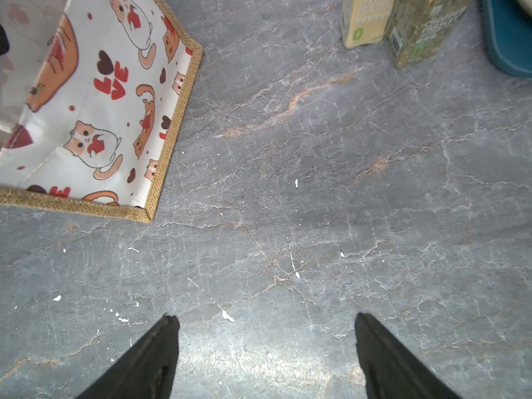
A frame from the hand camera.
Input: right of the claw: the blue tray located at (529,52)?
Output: Yes.
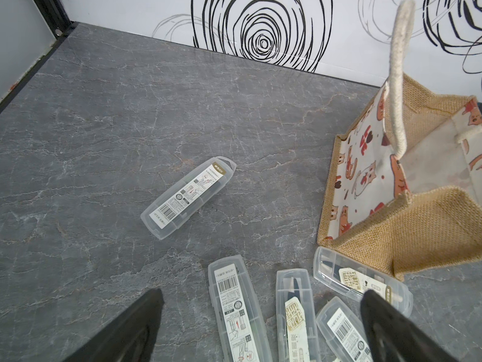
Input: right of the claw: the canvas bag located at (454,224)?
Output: Yes.
